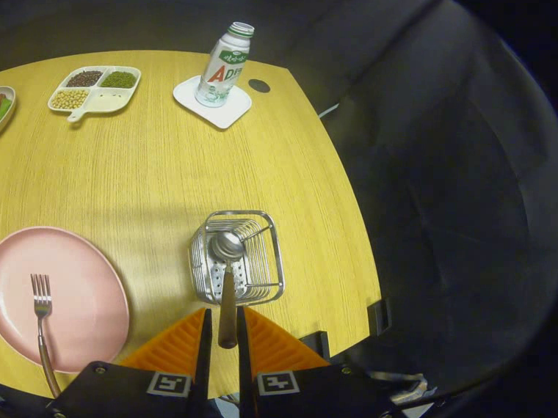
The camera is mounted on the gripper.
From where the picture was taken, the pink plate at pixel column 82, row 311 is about seventeen centimetres away.
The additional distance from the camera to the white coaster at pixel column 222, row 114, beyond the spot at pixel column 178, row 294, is fifteen centimetres.
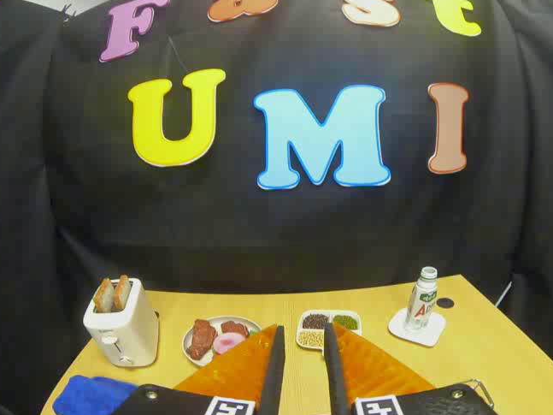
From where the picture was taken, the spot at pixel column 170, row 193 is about sixty-seven centimetres away.
